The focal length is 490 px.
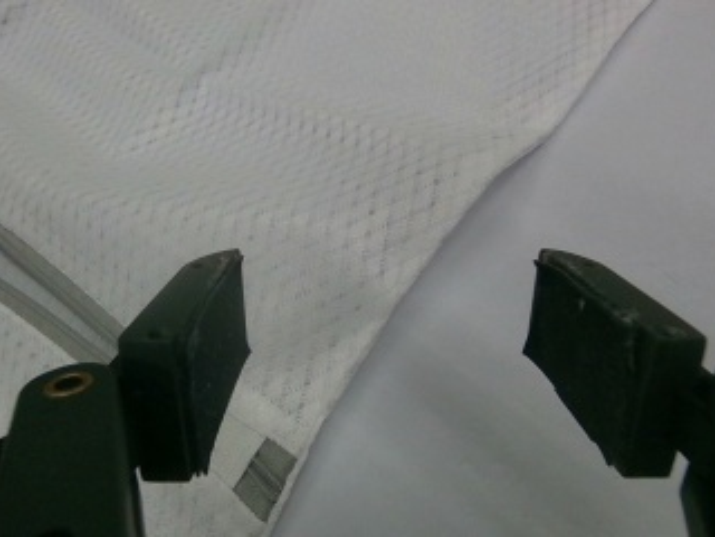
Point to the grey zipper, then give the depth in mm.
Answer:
(12, 278), 175 mm

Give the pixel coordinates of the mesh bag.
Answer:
(258,144)

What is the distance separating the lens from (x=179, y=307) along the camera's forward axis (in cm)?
7.6

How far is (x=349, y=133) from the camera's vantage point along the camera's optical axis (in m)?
0.192

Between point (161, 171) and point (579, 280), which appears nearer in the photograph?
point (579, 280)

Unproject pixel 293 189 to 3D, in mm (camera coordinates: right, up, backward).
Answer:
(-23, 29, -180)

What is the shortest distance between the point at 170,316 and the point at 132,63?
205 millimetres

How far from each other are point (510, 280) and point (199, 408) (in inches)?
4.53

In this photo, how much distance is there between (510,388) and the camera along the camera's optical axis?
14.4cm

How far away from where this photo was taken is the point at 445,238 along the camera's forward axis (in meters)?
0.166

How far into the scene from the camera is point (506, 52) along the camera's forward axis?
0.209 metres

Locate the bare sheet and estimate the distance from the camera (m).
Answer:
(713, 144), 0.175 m

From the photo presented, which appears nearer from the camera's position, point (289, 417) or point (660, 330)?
point (660, 330)

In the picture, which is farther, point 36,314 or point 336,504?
point 36,314

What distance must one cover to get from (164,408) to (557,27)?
0.222 metres

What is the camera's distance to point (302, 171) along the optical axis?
184mm

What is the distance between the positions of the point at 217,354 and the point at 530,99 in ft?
0.545

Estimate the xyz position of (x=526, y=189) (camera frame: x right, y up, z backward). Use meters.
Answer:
(0.061, 0.029, -0.176)

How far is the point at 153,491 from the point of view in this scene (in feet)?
0.465

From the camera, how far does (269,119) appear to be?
0.203 m
